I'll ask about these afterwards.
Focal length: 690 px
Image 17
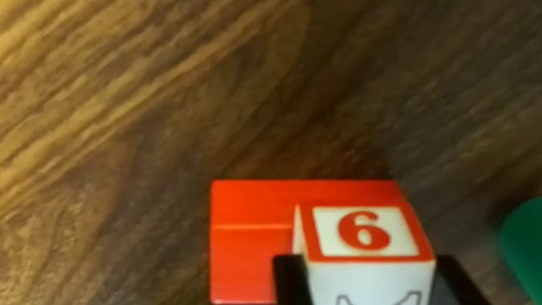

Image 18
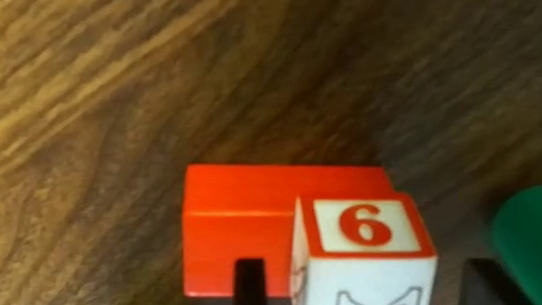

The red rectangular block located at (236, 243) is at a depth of 7.3 in.
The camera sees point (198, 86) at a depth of 7.7 in.
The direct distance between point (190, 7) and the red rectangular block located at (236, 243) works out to 2.5 in.
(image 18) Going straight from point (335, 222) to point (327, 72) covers 2.0 in.
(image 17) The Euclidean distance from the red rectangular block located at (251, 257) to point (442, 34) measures 3.3 in.
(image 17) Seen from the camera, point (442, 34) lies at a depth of 8.1 in.
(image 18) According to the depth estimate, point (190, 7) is 7.3 in from the camera.
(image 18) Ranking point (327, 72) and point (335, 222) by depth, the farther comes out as point (327, 72).
